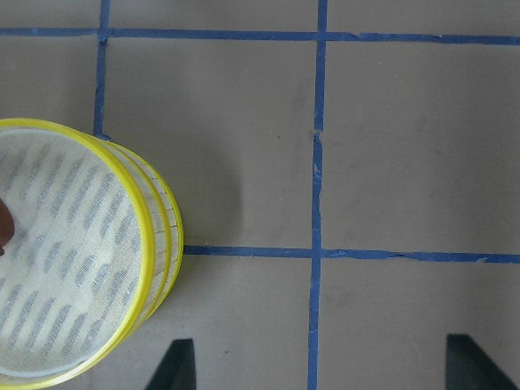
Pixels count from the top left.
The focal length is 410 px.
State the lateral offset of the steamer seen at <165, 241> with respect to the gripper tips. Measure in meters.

left 0.123 meters

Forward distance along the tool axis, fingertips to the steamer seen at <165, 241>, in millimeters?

216 millimeters

